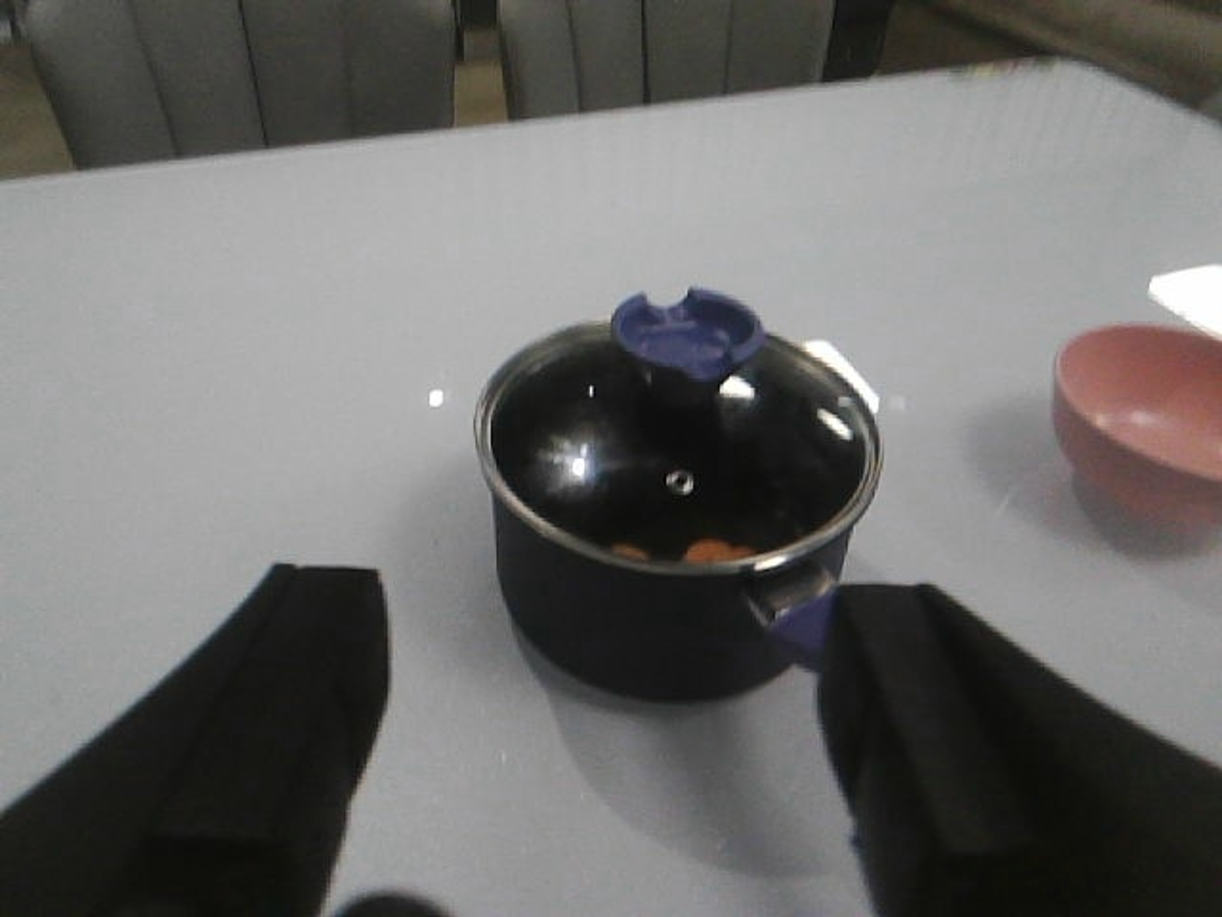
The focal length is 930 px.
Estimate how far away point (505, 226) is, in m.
0.74
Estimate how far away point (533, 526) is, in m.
0.35
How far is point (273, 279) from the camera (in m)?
0.66
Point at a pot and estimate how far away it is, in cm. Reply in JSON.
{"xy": [634, 568], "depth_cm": 33.5}
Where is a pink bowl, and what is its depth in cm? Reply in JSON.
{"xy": [1138, 386], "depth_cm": 53.0}
